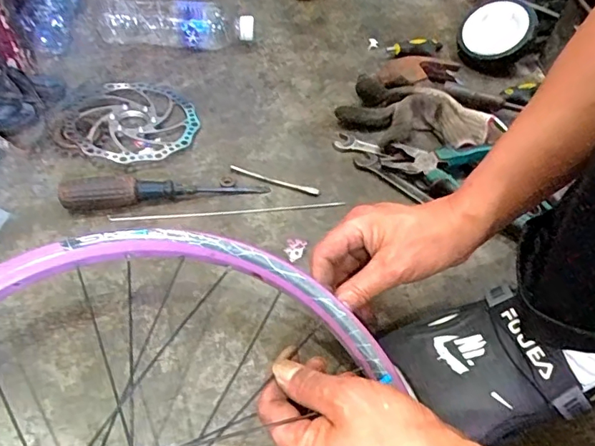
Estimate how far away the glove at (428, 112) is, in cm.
61.2
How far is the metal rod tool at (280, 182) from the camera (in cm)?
55.2
